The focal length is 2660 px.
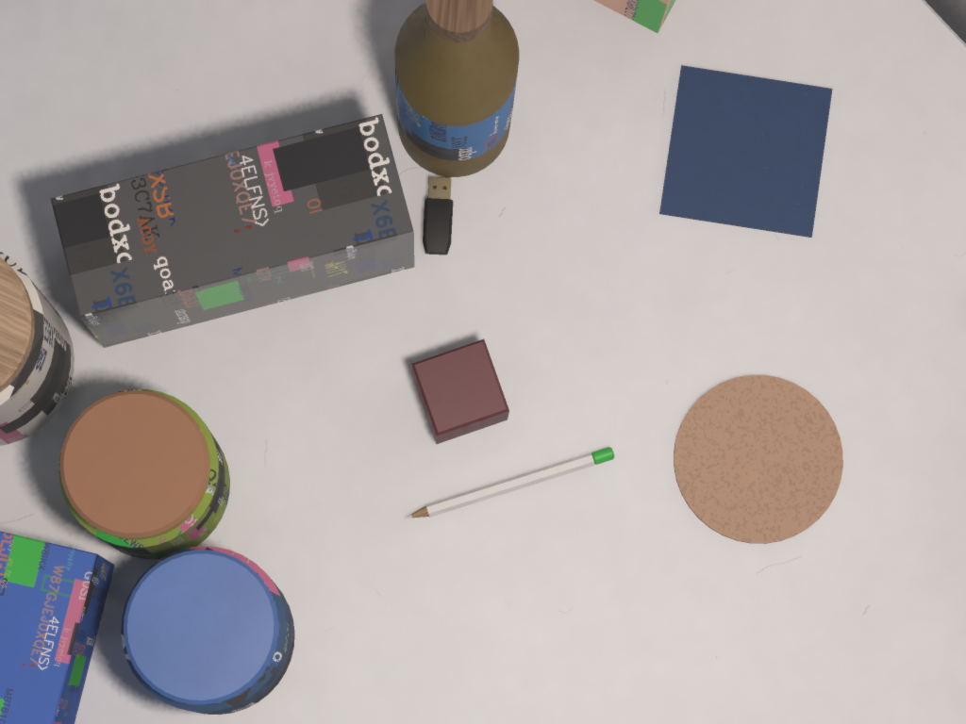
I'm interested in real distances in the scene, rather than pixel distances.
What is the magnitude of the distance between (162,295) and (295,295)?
0.109m

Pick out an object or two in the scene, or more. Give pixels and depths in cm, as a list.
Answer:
- box (236, 231): 130.4 cm
- plug (438, 217): 139.8 cm

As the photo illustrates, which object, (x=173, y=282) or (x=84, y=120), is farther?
(x=84, y=120)

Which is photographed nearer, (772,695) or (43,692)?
(43,692)

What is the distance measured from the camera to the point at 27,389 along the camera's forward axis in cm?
128.8

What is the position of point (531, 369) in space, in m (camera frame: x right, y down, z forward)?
(0.025, 0.004, 1.397)

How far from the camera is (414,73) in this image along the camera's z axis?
1261mm

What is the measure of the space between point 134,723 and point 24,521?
0.391 feet

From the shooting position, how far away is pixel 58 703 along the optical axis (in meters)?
1.291

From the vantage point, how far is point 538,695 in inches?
54.02

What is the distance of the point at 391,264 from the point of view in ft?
4.520

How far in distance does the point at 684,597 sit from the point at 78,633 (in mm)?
312

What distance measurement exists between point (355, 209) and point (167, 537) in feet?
0.606

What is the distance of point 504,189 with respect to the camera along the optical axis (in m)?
1.411

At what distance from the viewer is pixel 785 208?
4.626 feet

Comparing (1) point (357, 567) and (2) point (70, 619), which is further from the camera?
(1) point (357, 567)

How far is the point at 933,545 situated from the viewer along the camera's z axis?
4.553 ft

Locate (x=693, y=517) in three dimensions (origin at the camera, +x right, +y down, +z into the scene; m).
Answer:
(0.110, 0.081, 1.387)
